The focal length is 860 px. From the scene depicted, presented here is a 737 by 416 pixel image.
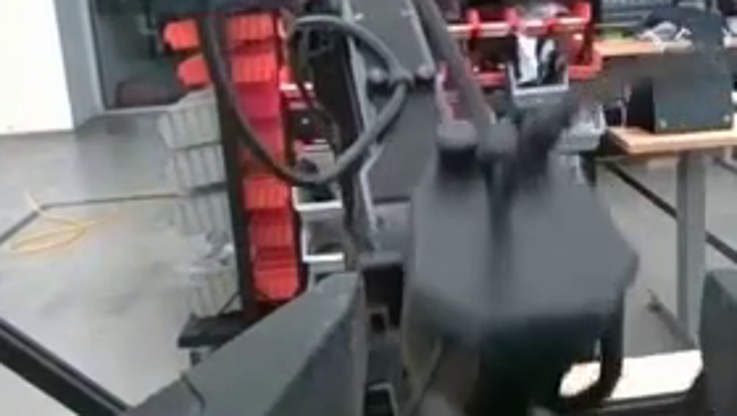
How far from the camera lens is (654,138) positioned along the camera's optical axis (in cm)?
234.5

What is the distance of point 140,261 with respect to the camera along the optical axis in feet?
12.930

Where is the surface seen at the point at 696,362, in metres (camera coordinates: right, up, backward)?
(0.337, -0.158, -0.845)

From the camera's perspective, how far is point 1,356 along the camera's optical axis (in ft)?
2.218

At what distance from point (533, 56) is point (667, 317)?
115.4 centimetres

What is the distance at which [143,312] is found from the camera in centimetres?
336.2

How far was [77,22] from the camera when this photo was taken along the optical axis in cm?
601.4

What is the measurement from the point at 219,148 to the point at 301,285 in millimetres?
538

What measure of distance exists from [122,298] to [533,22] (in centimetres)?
209.7

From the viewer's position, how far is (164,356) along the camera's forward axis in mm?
2963

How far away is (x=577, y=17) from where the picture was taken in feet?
7.616

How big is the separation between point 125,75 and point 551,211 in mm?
6208

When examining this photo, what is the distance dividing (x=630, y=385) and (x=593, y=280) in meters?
0.626

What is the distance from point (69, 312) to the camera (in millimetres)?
3449

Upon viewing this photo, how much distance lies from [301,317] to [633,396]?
752 mm

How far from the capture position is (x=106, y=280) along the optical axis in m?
3.763

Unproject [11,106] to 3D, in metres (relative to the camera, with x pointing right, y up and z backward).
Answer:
(-2.429, 0.705, -5.969)

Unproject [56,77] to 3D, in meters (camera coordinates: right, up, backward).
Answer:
(-2.126, 0.905, -5.946)
